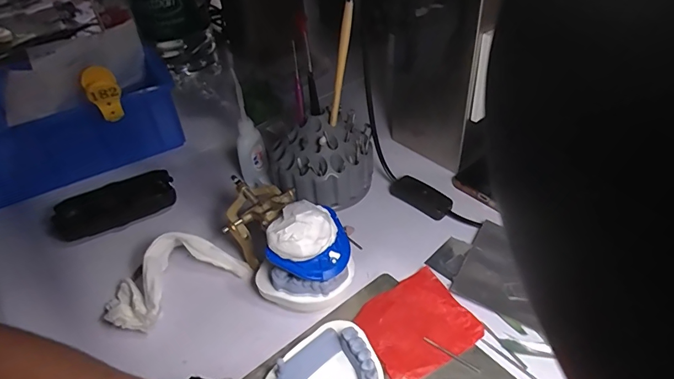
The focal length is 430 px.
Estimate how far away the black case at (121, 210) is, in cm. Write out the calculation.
Edges: (51, 226), (172, 186)
Real size ≈ 13.3 cm
Size in pixels = sqrt((172 - 51)^2 + (226 - 186)^2) = 127 px
Distance from the camera = focal length * real size / size in pixels = 430 * 13.3 / 127 = 45.0 cm
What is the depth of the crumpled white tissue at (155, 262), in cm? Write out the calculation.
Edges: (103, 319), (227, 253)
Real size ≈ 11.9 cm
Size in pixels = sqrt((227 - 103)^2 + (319 - 253)^2) = 140 px
Distance from the camera = focal length * real size / size in pixels = 430 * 11.9 / 140 = 36.5 cm
